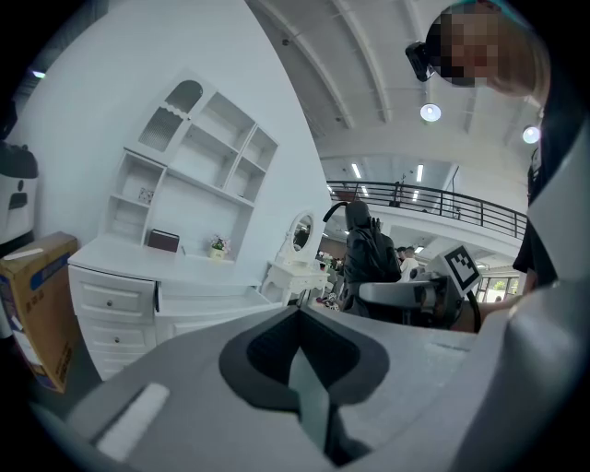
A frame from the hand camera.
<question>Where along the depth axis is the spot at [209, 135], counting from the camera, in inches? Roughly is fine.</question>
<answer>28 in.</answer>
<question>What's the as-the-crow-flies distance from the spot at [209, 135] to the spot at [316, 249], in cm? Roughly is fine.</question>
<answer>224 cm.</answer>
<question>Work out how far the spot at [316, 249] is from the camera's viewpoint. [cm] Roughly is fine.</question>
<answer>253 cm.</answer>
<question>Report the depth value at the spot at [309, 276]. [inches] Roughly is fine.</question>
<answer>67 in.</answer>
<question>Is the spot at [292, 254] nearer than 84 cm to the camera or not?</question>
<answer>No.</answer>
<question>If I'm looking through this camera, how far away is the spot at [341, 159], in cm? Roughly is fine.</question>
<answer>486 cm.</answer>
